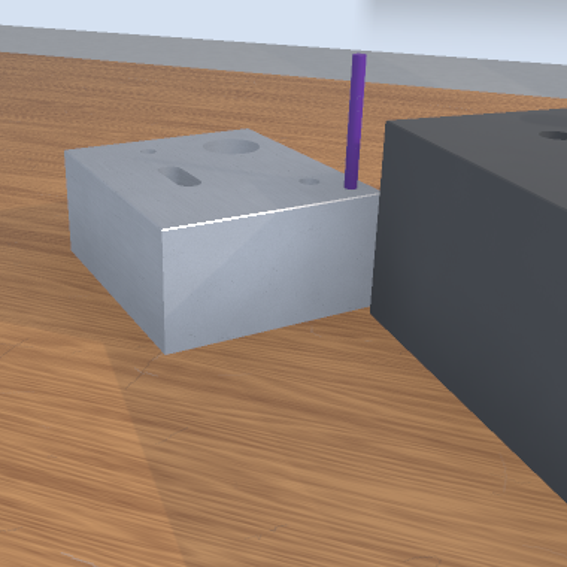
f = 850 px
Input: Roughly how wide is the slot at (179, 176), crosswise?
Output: Approx. 1cm.
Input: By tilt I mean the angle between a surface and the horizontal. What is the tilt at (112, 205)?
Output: Approx. 90 deg.
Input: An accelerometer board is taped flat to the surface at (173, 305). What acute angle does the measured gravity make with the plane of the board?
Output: Approx. 0 deg.
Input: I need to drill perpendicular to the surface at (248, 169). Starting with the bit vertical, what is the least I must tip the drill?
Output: Approx. 0 deg.
